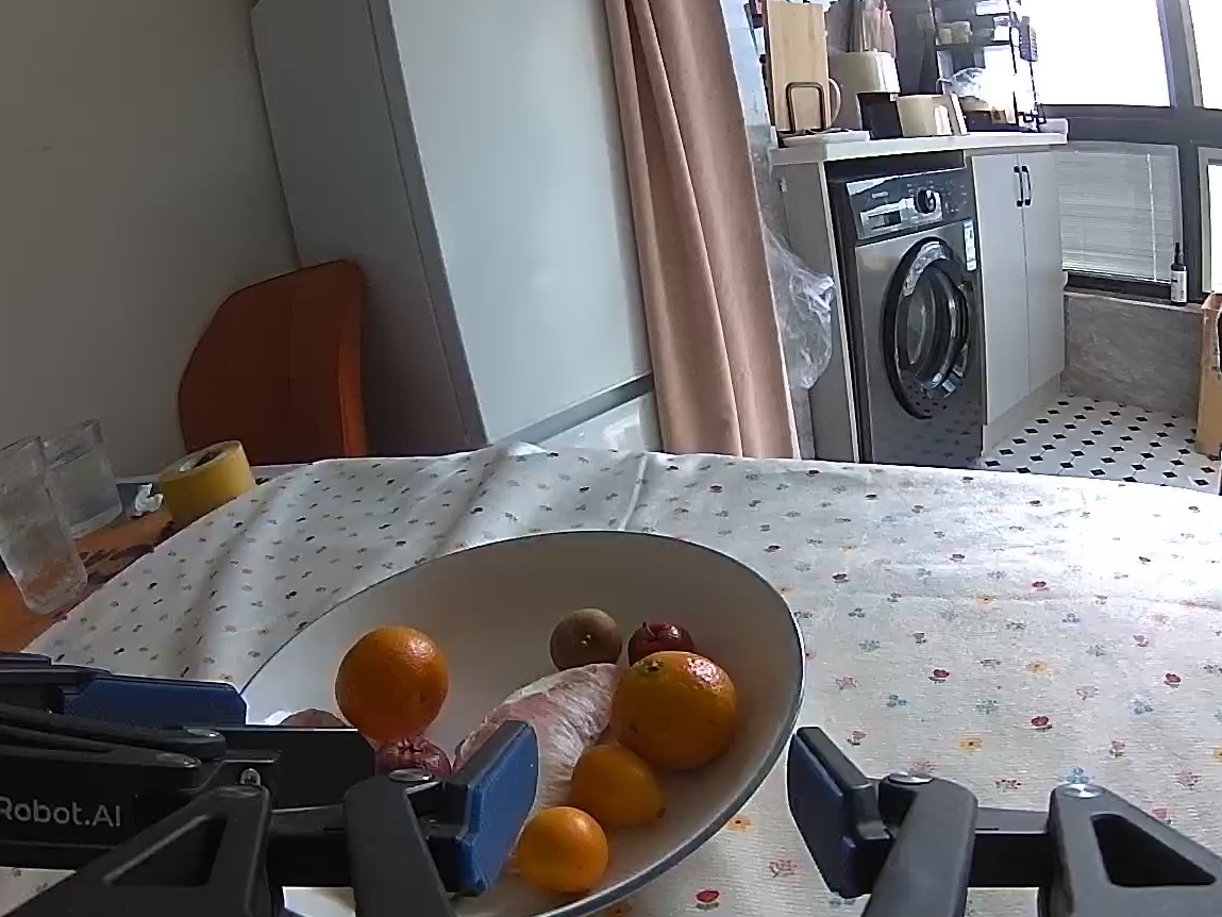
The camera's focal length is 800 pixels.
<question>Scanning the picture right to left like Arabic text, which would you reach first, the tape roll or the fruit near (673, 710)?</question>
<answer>the fruit</answer>
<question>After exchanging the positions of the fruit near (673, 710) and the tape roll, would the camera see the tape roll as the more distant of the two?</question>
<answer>no</answer>
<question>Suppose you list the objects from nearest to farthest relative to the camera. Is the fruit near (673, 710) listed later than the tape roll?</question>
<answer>no</answer>
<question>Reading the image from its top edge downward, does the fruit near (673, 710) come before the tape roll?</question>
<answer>no</answer>
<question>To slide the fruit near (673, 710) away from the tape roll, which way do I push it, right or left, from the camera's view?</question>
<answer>right</answer>
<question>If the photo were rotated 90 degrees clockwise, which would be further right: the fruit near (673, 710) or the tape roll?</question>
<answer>the tape roll</answer>
